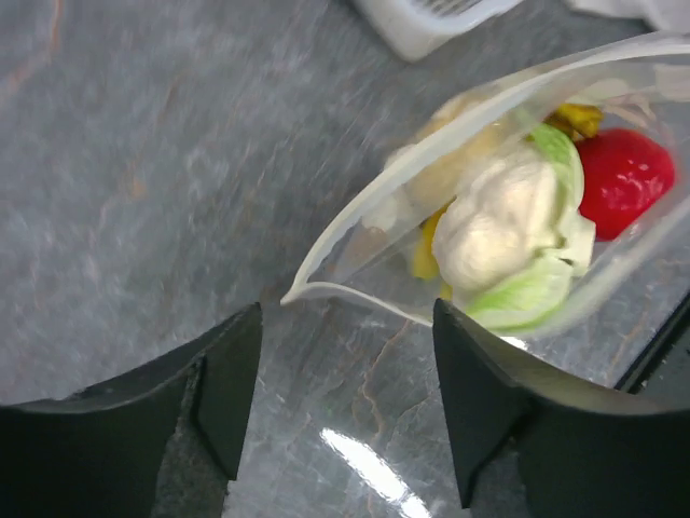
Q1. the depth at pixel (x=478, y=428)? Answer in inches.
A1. Approximately 3.9 inches.

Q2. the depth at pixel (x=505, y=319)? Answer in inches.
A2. Approximately 8.4 inches.

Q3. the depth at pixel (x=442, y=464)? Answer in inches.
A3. Approximately 14.3 inches.

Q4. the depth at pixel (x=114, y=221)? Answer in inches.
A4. Approximately 14.4 inches.

